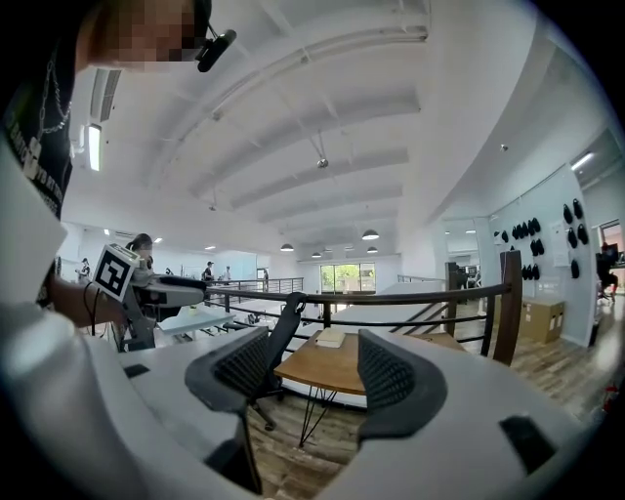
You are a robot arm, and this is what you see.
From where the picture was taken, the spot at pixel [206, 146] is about 215 cm away.
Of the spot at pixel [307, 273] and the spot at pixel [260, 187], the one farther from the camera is the spot at pixel [307, 273].
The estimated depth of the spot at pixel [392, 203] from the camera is 465 cm.
